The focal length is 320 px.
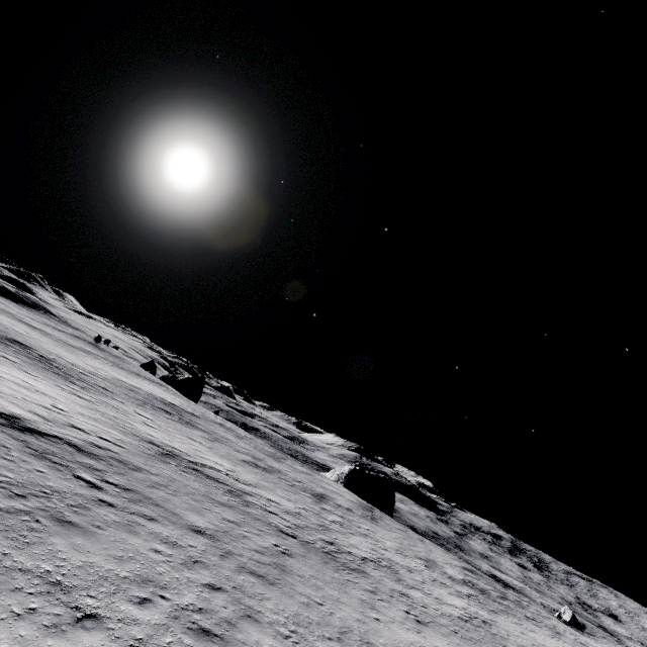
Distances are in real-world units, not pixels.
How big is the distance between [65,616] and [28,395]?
15017 mm

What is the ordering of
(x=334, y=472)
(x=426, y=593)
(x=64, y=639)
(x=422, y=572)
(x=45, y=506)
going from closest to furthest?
(x=64, y=639) < (x=45, y=506) < (x=426, y=593) < (x=422, y=572) < (x=334, y=472)

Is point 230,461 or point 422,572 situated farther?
point 230,461

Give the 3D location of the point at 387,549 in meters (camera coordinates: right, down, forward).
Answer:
(5.14, 18.08, 25.89)

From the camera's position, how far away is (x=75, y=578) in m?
6.14

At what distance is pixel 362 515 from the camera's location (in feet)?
120

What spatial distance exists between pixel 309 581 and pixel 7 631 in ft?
32.4

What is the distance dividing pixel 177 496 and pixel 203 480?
4.67m

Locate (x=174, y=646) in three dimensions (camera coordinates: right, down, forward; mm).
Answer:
(-2681, 5807, 5816)

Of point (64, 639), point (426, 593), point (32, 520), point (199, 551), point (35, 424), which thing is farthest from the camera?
point (426, 593)

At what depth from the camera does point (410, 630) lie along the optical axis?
12500 mm

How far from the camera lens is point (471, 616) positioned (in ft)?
63.1

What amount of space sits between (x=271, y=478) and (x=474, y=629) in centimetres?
1840

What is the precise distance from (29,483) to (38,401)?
971cm

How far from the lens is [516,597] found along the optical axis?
34.1 metres

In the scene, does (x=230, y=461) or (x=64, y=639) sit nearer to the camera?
(x=64, y=639)

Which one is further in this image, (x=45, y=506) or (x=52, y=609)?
(x=45, y=506)

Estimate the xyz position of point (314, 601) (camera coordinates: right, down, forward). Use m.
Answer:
(-0.28, 9.13, 10.64)

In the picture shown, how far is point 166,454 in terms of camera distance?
18859mm

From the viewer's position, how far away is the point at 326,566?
14.5 metres

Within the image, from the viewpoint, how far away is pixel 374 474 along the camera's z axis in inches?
2518

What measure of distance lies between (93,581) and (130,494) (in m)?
5.29

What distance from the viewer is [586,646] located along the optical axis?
27359 millimetres
